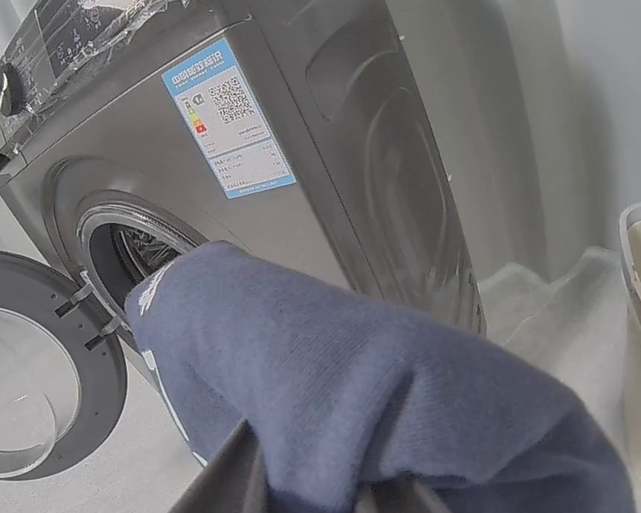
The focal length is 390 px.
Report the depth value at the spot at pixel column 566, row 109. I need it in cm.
~64.2 centimeters
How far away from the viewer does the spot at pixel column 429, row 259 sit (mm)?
~486 millimeters
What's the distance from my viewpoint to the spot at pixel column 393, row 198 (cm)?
~39.6 centimeters
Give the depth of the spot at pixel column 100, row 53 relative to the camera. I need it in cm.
~24.1 centimeters
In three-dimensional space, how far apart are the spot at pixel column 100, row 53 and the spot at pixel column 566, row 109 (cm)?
~77.0 centimeters
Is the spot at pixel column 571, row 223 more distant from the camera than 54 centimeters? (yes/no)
yes
